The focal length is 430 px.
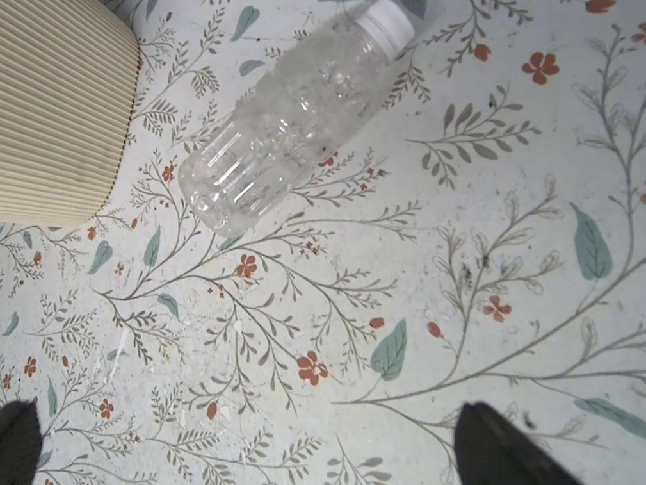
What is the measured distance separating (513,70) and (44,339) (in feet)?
1.360

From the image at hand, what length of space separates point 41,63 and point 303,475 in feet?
1.011

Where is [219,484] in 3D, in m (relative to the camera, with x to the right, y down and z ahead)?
(-0.070, 0.145, 0.294)

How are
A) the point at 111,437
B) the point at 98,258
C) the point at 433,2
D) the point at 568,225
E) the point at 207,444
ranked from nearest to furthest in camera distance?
the point at 568,225 < the point at 433,2 < the point at 207,444 < the point at 111,437 < the point at 98,258

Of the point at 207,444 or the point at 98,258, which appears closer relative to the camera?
the point at 207,444

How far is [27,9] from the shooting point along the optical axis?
0.825 feet

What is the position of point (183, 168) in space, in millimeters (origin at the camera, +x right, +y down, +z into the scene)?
(-89, -44, 260)

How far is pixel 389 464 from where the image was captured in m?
0.259

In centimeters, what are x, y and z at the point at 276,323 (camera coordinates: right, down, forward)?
(-3.3, 4.8, 29.0)

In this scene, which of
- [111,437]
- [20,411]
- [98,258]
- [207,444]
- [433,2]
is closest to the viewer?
[20,411]

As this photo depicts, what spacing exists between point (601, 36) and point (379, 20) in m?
0.112

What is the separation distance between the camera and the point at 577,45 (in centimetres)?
24.4

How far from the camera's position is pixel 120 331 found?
1.107 feet

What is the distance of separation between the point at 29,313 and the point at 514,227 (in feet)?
1.329

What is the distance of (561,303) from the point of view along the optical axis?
0.782 feet

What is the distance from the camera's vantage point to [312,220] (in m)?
0.288

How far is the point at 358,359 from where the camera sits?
0.270 m

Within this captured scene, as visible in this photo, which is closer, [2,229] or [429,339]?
[429,339]

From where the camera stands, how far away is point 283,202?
0.975ft

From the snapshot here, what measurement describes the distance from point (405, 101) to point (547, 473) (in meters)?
0.225

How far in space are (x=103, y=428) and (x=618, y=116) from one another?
385 mm

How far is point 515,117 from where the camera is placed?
0.251m

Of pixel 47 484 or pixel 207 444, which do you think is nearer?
pixel 207 444
